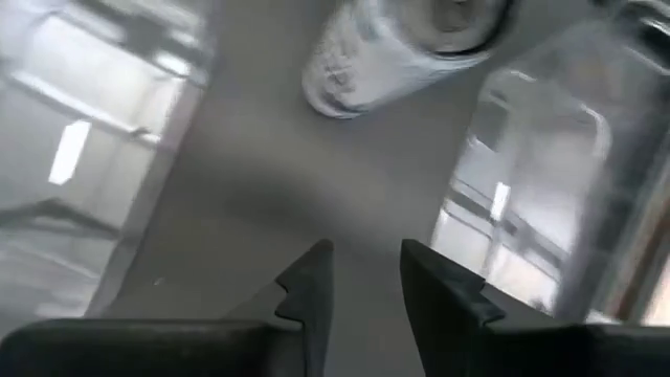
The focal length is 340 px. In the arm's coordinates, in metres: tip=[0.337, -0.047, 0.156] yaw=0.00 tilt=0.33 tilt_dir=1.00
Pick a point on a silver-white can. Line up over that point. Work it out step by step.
Silver-white can: pixel (387, 47)
Spot straight below the gripper: (311, 197)
Offset right in the picture ~ 0.013 m
Offset up in the picture ~ 0.070 m
Picture right, in the arm's axes = (cos(yaw), sin(yaw)) = (cos(0.00), sin(0.00)) = (1.000, 0.000)
Picture up, in the arm's axes = (-sin(yaw), cos(yaw)) = (0.000, 1.000)
Move = offset right * picture right + offset up * picture up = 0.013 * (1.000, 0.000) + 0.070 * (0.000, 1.000) = (0.013, 0.070) m
Goal = tip + move = (0.337, -0.047) + (0.013, 0.070) = (0.350, 0.023) m
Distance to move = sqrt(0.013**2 + 0.070**2) = 0.071 m
Lined up to begin with (within 0.02 m)? 0.071 >= 0.02, so no
